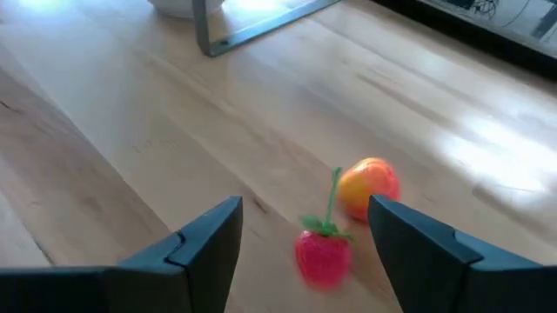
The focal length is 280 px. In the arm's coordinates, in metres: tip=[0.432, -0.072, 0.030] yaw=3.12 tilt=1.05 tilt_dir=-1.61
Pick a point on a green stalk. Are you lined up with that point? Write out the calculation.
Green stalk: pixel (331, 202)
Where the gripper would land, going straight down: (304, 233)
Offset right in the picture: about 0.017 m
Offset up in the picture: about 0.022 m
Picture right, in the arm's axes = (cos(yaw), sin(yaw)) = (cos(3.12), sin(3.12)) = (-1.000, 0.022)
Picture up, in the arm's axes = (-sin(yaw), cos(yaw)) = (-0.022, -1.000)
Move = offset right * picture right + offset up * picture up = 0.017 * (-1.000, 0.022) + 0.022 * (-0.022, -1.000) = (-0.017, -0.022) m
Target = tip + move = (0.432, -0.072) + (-0.017, -0.022) = (0.415, -0.094) m
Distance to move = sqrt((-0.017)^2 + (-0.022)^2) = 0.028 m
Lined up (within 0.02 m)? 0.028 >= 0.02, so no
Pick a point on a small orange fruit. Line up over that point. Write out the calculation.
Small orange fruit: pixel (370, 186)
Where the gripper would land, going straight down: (304, 233)
Offset right in the picture: about 0.031 m
Offset up in the picture: about 0.019 m
Picture right, in the arm's axes = (cos(yaw), sin(yaw)) = (cos(3.12), sin(3.12)) = (-1.000, 0.022)
Picture up, in the arm's axes = (-sin(yaw), cos(yaw)) = (-0.022, -1.000)
Move = offset right * picture right + offset up * picture up = 0.031 * (-1.000, 0.022) + 0.019 * (-0.022, -1.000) = (-0.031, -0.018) m
Target = tip + move = (0.432, -0.072) + (-0.031, -0.018) = (0.401, -0.090) m
Distance to move = sqrt((-0.031)^2 + (-0.018)^2) = 0.036 m
Lined up to begin with (within 0.02 m)? 0.036 >= 0.02, so no
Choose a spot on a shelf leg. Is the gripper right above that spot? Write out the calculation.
Shelf leg: pixel (204, 36)
Where the gripper would land, going straight down: (304, 233)
Offset right in the picture: about -0.071 m
Offset up in the picture: about 0.153 m
Picture right, in the arm's axes = (cos(yaw), sin(yaw)) = (cos(3.12), sin(3.12)) = (-1.000, 0.022)
Picture up, in the arm's axes = (-sin(yaw), cos(yaw)) = (-0.022, -1.000)
Move = offset right * picture right + offset up * picture up = -0.071 * (-1.000, 0.022) + 0.153 * (-0.022, -1.000) = (0.068, -0.155) m
Target = tip + move = (0.432, -0.072) + (0.068, -0.155) = (0.500, -0.227) m
Distance to move = sqrt(0.068^2 + (-0.155)^2) = 0.169 m
Lined up (within 0.02 m)? 0.169 >= 0.02, so no
